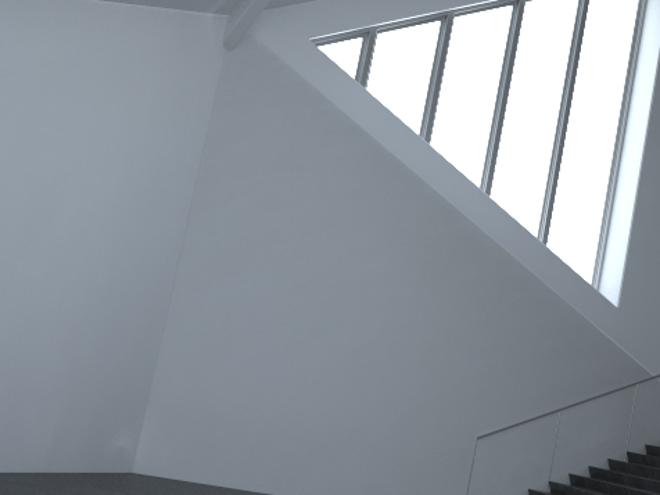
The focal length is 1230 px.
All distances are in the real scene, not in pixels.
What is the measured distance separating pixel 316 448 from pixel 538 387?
3962mm

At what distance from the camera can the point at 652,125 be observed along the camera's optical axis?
20086 mm

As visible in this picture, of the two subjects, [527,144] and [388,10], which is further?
[527,144]

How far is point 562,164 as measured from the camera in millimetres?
19885

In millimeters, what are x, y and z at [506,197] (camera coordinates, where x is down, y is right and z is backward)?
(-786, 2769, -19286)

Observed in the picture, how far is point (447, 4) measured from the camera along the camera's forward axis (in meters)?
17.9

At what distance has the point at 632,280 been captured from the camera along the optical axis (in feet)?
65.1

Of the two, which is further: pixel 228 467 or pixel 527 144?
pixel 527 144

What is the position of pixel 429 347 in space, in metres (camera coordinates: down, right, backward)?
(1.43, 1.42, -17.76)

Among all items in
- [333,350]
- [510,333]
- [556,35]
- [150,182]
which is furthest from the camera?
[556,35]

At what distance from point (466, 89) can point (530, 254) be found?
8.90ft

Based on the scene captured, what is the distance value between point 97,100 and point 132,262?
2250 mm

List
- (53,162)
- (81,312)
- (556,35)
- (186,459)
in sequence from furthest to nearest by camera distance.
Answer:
(556,35)
(186,459)
(81,312)
(53,162)

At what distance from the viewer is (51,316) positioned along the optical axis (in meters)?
12.9

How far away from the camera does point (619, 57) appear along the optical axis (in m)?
20.5

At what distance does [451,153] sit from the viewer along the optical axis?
18.7 meters

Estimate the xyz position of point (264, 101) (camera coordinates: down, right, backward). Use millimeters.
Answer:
(-1948, -881, -16377)

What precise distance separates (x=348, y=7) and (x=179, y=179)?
3708 millimetres

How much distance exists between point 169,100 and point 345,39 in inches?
152

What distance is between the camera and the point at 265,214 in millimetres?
16393

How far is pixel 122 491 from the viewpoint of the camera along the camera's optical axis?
1300 centimetres

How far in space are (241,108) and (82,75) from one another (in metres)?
3.79

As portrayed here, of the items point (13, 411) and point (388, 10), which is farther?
point (388, 10)
